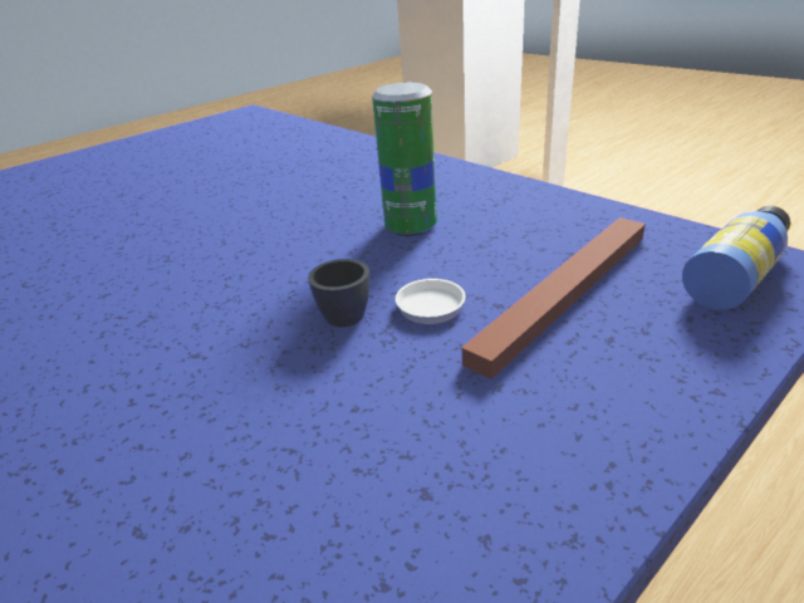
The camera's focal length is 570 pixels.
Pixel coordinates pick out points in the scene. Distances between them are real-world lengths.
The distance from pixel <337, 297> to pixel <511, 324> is 13 cm.
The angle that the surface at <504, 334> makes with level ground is 0 degrees.
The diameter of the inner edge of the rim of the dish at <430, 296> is 5 cm.
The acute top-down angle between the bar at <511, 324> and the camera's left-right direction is 48 degrees.
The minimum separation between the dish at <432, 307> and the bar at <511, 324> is 4 cm.
